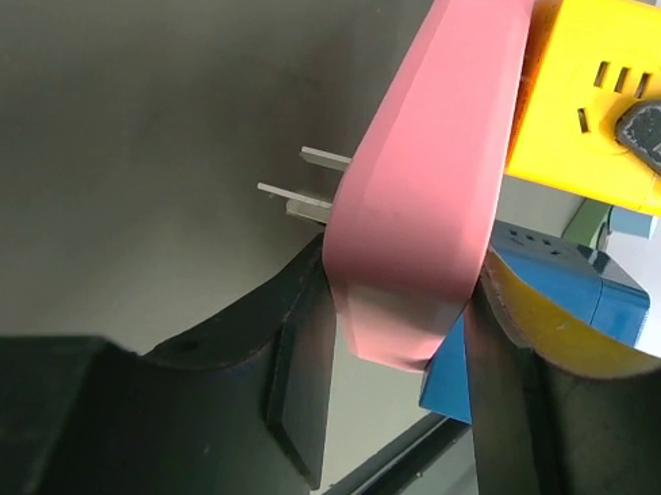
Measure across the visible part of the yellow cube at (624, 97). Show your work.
True size: about 5.8 cm
Endpoints: (596, 199), (651, 6)
Apparent size = sqrt((651 - 596)^2 + (199 - 6)^2) = 201 px
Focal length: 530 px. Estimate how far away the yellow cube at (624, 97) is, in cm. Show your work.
Depth = focal length * true size / apparent size = 530 * 5.8 / 201 = 15.3 cm
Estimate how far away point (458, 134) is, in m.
0.114
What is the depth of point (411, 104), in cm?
11.8
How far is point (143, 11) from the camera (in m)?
0.130
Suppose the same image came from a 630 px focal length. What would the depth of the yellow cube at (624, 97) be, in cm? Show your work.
Depth = focal length * true size / apparent size = 630 * 5.8 / 201 = 18.2 cm
